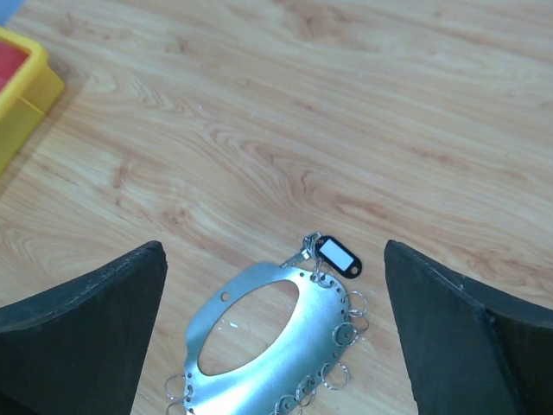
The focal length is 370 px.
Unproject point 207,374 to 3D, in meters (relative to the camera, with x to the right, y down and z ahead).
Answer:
(-0.061, 0.149, 0.329)

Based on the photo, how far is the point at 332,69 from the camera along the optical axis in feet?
1.344

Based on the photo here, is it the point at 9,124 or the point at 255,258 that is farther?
the point at 9,124

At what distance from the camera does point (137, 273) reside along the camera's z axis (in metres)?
0.120

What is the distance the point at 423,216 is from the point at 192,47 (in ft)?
1.102

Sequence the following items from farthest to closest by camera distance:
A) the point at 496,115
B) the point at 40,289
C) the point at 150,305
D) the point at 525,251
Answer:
1. the point at 40,289
2. the point at 496,115
3. the point at 525,251
4. the point at 150,305

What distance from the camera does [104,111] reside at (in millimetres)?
447

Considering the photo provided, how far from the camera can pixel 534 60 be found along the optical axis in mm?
371

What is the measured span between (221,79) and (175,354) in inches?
11.81

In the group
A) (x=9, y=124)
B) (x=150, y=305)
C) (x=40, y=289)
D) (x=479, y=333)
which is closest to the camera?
(x=479, y=333)

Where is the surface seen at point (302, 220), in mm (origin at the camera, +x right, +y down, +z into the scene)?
(25, 12, 360)

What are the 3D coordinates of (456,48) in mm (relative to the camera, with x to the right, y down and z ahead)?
(191, -169, 391)

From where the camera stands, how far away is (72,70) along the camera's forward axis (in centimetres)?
47.9

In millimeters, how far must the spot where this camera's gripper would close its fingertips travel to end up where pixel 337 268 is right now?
200

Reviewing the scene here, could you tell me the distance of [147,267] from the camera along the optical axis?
12.8 cm

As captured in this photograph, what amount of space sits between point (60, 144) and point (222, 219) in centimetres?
23.3

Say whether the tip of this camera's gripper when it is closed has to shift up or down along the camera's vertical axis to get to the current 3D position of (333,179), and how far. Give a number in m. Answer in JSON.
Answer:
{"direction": "up", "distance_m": 0.045}

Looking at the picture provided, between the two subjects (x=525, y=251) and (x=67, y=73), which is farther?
(x=67, y=73)

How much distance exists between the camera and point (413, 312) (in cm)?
11.6

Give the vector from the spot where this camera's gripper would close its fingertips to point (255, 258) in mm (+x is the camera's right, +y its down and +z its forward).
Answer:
(-14, 32, 206)

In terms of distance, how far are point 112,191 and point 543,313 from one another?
408 mm

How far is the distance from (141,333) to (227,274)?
234 mm

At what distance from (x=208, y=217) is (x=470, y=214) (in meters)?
0.248

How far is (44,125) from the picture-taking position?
45.6 cm

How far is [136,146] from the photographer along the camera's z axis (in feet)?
1.384

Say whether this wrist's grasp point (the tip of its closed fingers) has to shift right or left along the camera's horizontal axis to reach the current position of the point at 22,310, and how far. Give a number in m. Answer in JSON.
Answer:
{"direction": "left", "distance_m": 0.049}

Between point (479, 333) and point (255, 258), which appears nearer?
point (479, 333)
